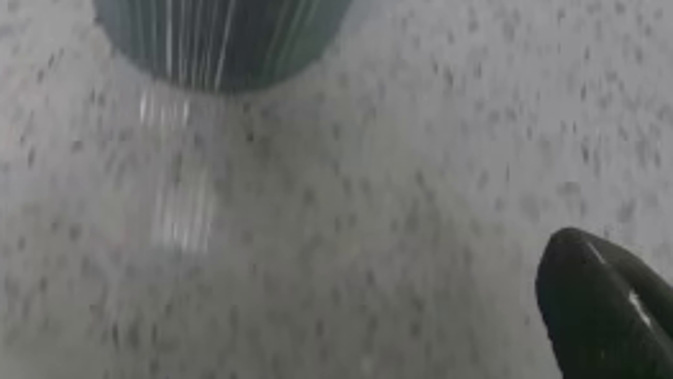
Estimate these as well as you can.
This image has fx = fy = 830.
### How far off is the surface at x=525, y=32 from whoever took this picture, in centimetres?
24.7 centimetres.

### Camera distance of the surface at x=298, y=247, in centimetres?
20.8 centimetres.

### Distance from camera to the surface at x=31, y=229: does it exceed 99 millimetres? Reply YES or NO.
YES.

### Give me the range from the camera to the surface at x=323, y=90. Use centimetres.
22.7 centimetres.

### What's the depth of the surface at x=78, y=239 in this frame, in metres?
0.196 metres.

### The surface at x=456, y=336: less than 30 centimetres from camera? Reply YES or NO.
YES.

